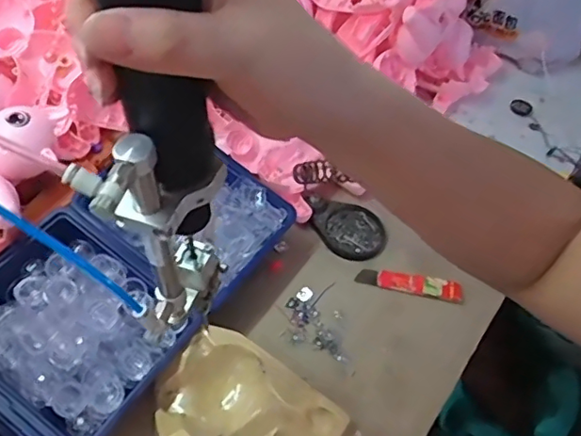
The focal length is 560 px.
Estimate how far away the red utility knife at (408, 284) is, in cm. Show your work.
Edges: (358, 272), (463, 294)
Actual size parallel to the image plane ≈ 10.7 cm
Size in pixels = √((463 - 358)² + (294 - 272)²) = 107 px
Depth = focal length × actual size / size in pixels = 560 × 10.7 / 107 = 56.0 cm
